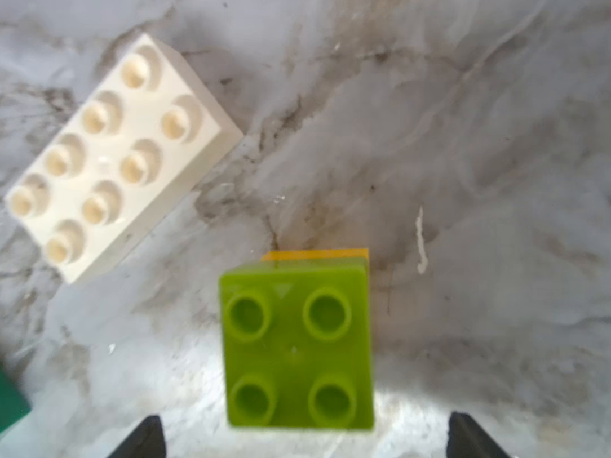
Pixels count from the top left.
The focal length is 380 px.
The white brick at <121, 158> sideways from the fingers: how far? 2.0 inches to the left
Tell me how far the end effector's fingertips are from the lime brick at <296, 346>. Around 1.3 inches
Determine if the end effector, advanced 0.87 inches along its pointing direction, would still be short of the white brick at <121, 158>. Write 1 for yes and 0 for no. 1
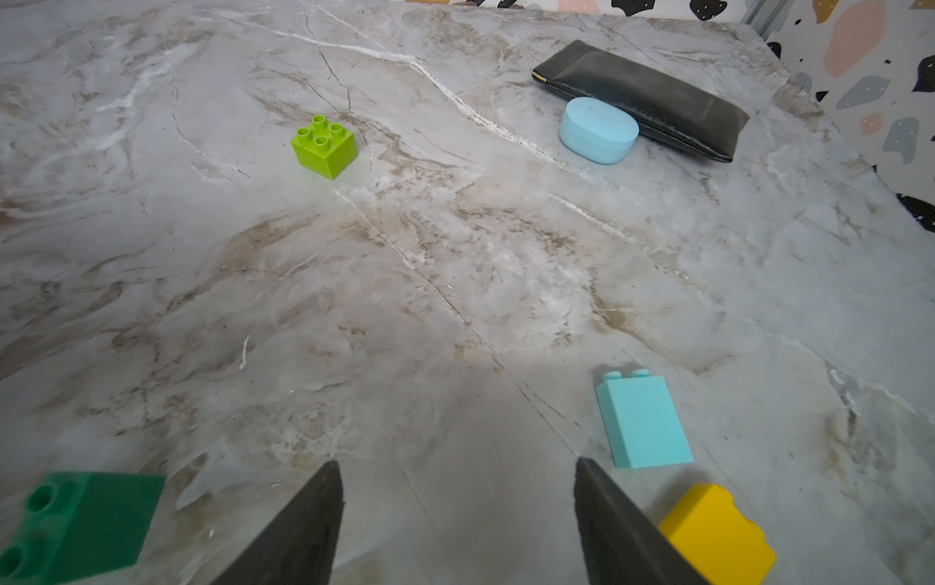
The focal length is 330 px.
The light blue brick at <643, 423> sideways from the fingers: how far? 3.5 inches to the right
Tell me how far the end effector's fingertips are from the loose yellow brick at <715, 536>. Around 5.0 inches
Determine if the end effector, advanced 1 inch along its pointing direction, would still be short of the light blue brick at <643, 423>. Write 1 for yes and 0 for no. 1
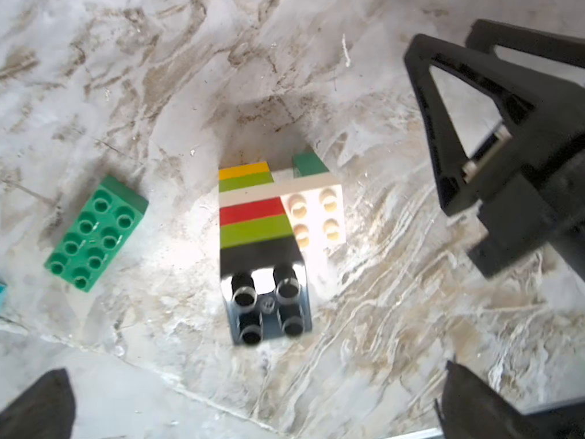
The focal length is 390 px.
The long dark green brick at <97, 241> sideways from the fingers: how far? 3.8 inches to the left
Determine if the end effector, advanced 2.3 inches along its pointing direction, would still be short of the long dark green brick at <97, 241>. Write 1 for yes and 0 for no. 1
